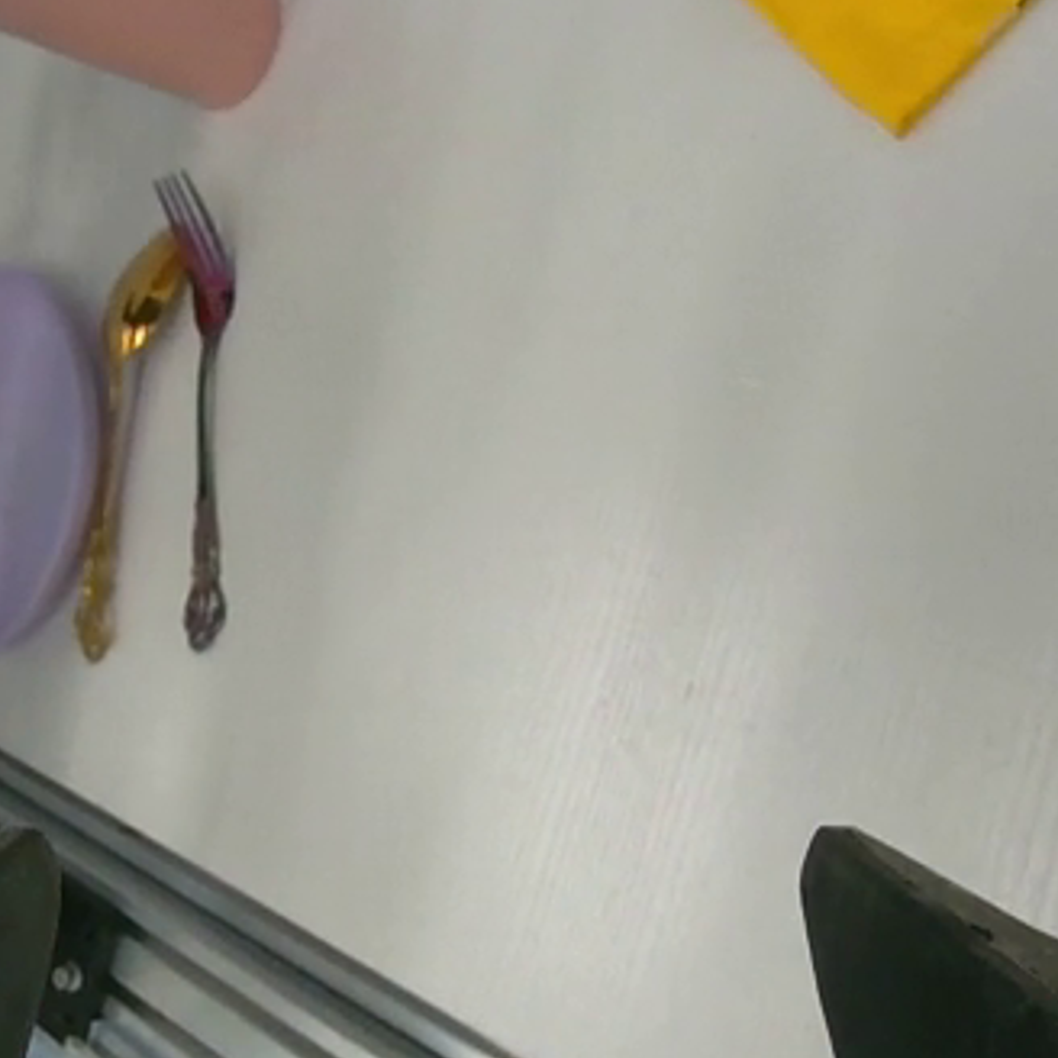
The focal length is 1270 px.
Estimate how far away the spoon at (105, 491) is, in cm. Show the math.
Actual span ≈ 18.3 cm
Opposite edges: (77, 630), (157, 238)
Span in the image = √((157 − 77)² + (630 − 238)²) = 400 px
Depth = focal length × actual span ÷ span in the image = 1270 × 18.3 ÷ 400 = 58.1 cm
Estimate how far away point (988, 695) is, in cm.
34.4
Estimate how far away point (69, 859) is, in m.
0.598
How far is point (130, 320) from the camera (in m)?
0.565
